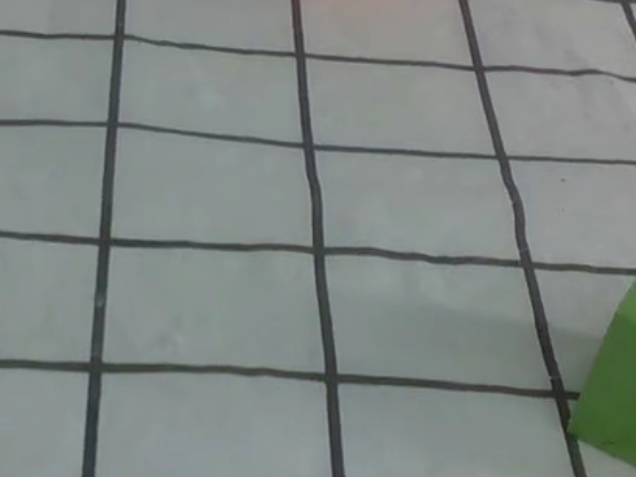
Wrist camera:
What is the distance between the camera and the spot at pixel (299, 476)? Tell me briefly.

Maybe 26.5 centimetres.

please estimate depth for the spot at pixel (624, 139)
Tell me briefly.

It's roughly 36.6 centimetres from the lens.

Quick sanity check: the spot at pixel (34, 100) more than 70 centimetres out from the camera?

No

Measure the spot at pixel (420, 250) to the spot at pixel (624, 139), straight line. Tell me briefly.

I get 7.6 centimetres.

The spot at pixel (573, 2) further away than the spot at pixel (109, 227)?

Yes

